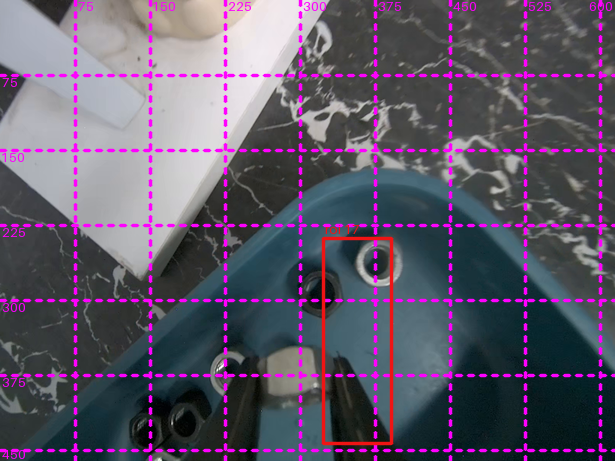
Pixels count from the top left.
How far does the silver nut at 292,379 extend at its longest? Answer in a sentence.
My estimate is 2.3 centimeters.

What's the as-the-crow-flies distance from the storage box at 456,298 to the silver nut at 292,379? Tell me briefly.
About 10.9 centimeters apart.

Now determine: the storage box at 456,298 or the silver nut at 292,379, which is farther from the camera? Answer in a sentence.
The storage box, it's more distant.

